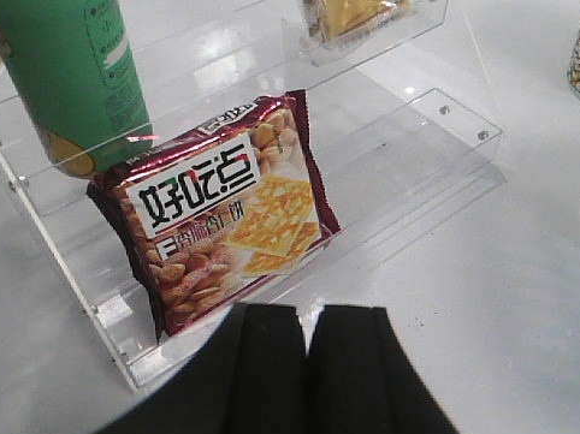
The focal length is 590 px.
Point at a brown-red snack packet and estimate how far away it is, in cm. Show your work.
Pixel: (217, 210)
Endpoints: (129, 257), (316, 165)
Size in pixels = sqrt((316 - 129)^2 + (257 - 165)^2) = 208 px
Real size: about 13.7 cm
Distance = focal length * real size / size in pixels = 590 * 13.7 / 208 = 38.9 cm
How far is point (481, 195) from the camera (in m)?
0.488
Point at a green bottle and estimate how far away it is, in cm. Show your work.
Pixel: (48, 6)
Endpoints: (8, 71), (126, 37)
Size in pixels = sqrt((126 - 8)^2 + (71 - 37)^2) = 123 px
Real size: about 6.2 cm
Distance = focal length * real size / size in pixels = 590 * 6.2 / 123 = 29.7 cm
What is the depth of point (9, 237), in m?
0.466
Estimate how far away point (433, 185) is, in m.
0.496
